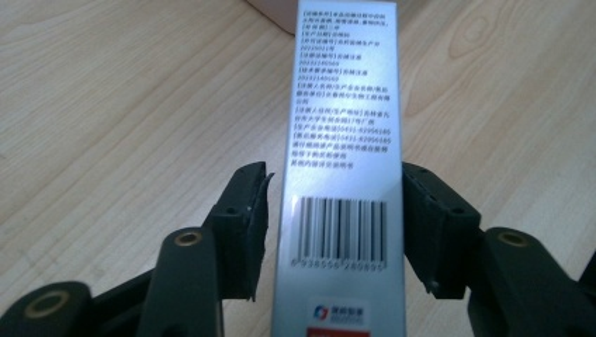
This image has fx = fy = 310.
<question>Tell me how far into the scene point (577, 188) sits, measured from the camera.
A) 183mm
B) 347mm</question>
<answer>A) 183mm</answer>
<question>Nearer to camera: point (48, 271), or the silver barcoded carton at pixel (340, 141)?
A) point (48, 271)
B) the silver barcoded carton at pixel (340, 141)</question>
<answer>B) the silver barcoded carton at pixel (340, 141)</answer>
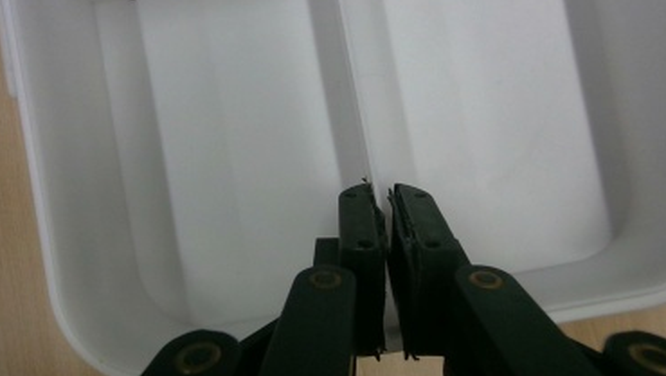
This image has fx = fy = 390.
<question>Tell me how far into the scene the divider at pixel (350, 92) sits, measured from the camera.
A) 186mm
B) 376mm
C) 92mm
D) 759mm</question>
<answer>A) 186mm</answer>
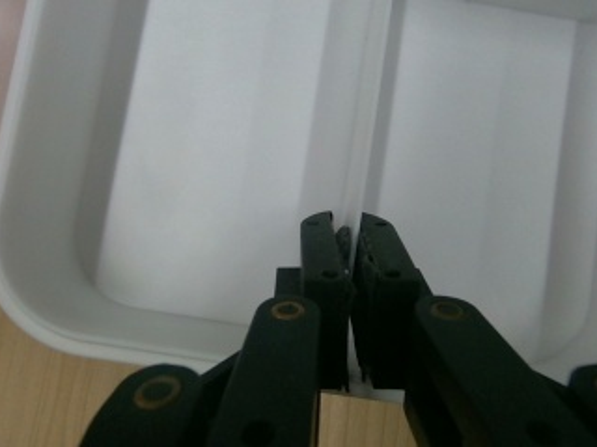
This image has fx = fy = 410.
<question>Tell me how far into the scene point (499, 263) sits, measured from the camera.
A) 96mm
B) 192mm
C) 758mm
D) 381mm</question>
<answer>B) 192mm</answer>
